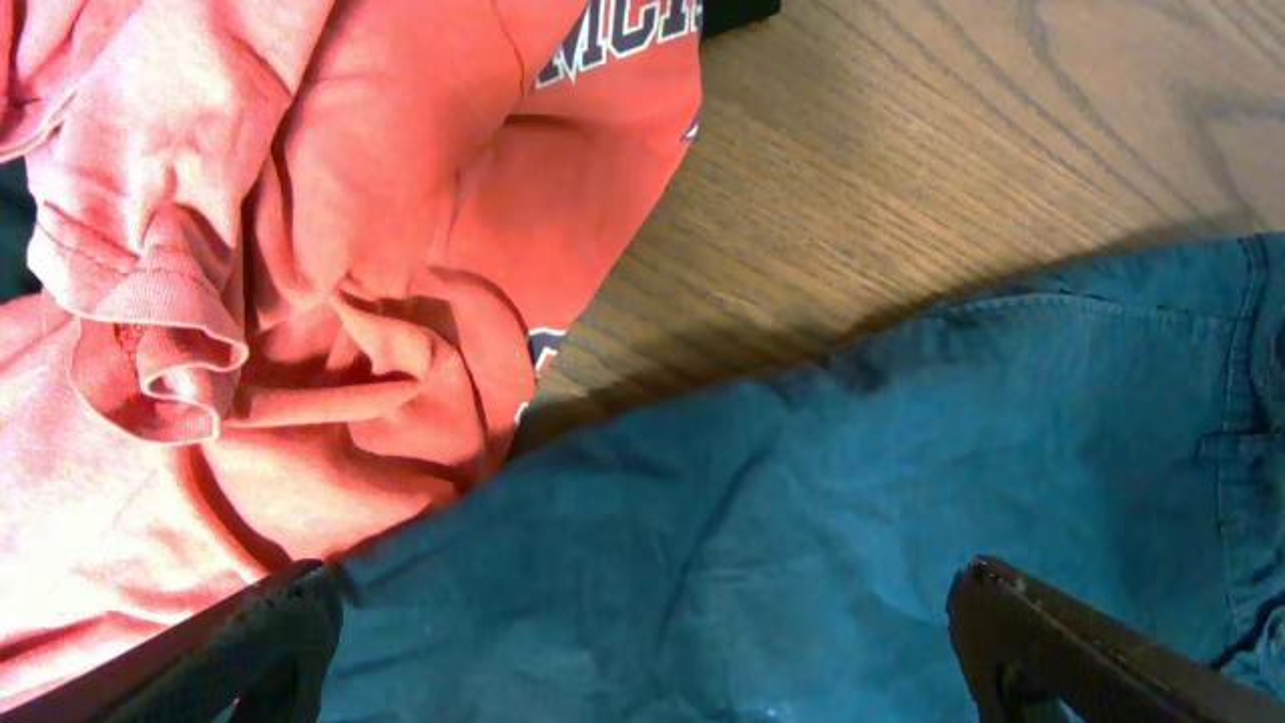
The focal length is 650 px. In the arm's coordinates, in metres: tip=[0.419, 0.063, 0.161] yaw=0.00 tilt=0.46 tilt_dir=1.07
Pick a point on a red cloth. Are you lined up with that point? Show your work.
Red cloth: at (342, 211)
Going straight down, the gripper lands at: (545, 424)
Gap right in the picture ≈ -0.062 m
Gap up in the picture ≈ 0.071 m
Picture right, in the arm's axes = (cos(yaw), sin(yaw)) = (cos(0.00), sin(0.00)) = (1.000, 0.000)
Picture up, in the arm's axes = (-sin(yaw), cos(yaw)) = (0.000, 1.000)
Move = gap right × picture right + gap up × picture up = -0.062 × (1.000, 0.000) + 0.071 × (0.000, 1.000) = (-0.062, 0.071) m
Goal = tip + move = (0.419, 0.063) + (-0.062, 0.071) = (0.357, 0.134) m
Distance to move = √((-0.062)² + 0.071²) = 0.094 m
Lined up (within 0.02 m)? 0.094 ≥ 0.02, so no
